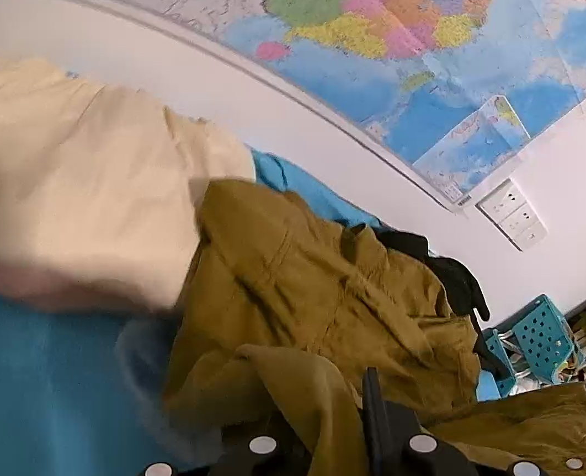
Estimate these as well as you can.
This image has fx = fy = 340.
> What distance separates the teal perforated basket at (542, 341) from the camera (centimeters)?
Roughly 81.6 centimetres.
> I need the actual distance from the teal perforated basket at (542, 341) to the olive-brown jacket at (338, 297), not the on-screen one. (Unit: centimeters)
Roughly 92.4 centimetres.
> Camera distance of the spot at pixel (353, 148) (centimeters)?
Roughly 47.7 centimetres.
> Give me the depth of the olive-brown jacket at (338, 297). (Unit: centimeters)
Roughly 31.4 centimetres.
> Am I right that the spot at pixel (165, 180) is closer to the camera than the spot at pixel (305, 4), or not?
Yes.
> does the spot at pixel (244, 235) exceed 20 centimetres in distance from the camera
Yes.
